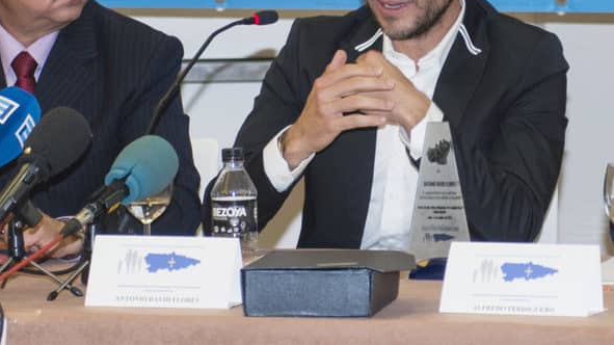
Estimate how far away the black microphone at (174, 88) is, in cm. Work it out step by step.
Edges: (146, 130), (277, 11)
Actual size parallel to the image plane ≈ 26.6 cm
Size in the image = √((277 - 146)² + (130 - 11)²) = 177 px
Focal length ≈ 2980 px
Distance from the camera = focal length × actual size / size in the image = 2980 × 26.6 / 177 = 447.8 cm
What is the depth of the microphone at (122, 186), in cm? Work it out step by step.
Edges: (61, 228), (176, 176)
Actual size parallel to the image plane ≈ 17.5 cm
Size in the image = √((176 - 61)² + (228 - 176)²) = 126 px
Distance from the camera = focal length × actual size / size in the image = 2980 × 17.5 / 126 = 413.9 cm
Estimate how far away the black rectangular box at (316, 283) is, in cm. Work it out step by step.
Edges: (240, 271), (409, 271)
Actual size parallel to the image plane ≈ 22.4 cm
Size in the image = 409 - 240 = 169 px
Distance from the camera = focal length × actual size / size in the image = 2980 × 22.4 / 169 = 395.0 cm
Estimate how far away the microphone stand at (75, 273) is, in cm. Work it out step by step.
Edges: (94, 224), (51, 301)
Actual size parallel to the image plane ≈ 12.5 cm
Size in the image = √((94 - 51)² + (301 - 224)²) = 88 px
Distance from the camera = focal length × actual size / size in the image = 2980 × 12.5 / 88 = 423.3 cm
